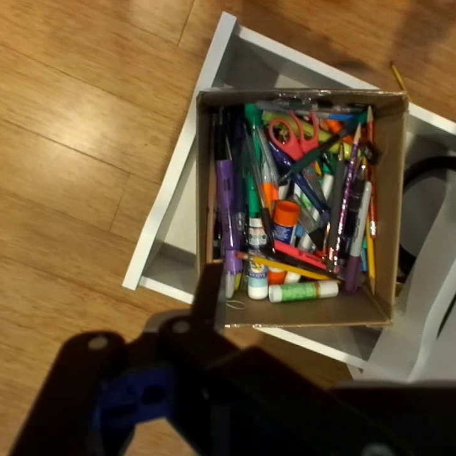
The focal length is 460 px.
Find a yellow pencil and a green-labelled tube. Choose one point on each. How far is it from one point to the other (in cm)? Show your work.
Yellow pencil: at (291, 268), depth ≈ 52.2 cm
Green-labelled tube: at (303, 291), depth ≈ 52.7 cm
Difference across the image ≈ 3.0 cm
Depth difference = 52.7 − 52.2 = 0.5 cm
Total distance = √(difference across the image² + depth difference²) = √(3.0² + 0.5²) = 3.0 cm
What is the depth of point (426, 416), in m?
0.088
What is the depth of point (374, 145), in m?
0.503
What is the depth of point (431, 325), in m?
0.472
